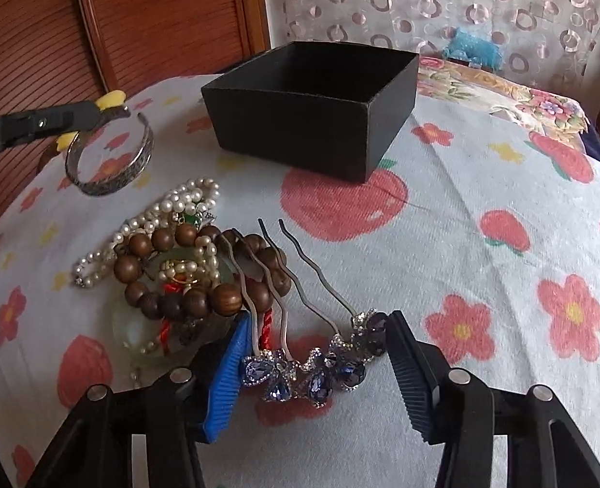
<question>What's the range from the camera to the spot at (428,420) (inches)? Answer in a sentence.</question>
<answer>The camera is separated from the spot at (428,420) by 2.4 inches.</answer>
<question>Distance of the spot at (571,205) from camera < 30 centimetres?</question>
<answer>Yep</answer>
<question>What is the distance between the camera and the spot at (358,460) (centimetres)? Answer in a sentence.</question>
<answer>The range from the camera to the spot at (358,460) is 9.1 centimetres.</answer>
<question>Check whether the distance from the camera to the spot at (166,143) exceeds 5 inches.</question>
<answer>Yep</answer>
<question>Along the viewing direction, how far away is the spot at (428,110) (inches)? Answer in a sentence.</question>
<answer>From where the picture was taken, the spot at (428,110) is about 9.5 inches away.</answer>
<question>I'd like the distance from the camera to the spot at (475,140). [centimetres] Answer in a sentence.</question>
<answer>From where the picture was taken, the spot at (475,140) is about 20.5 centimetres away.</answer>
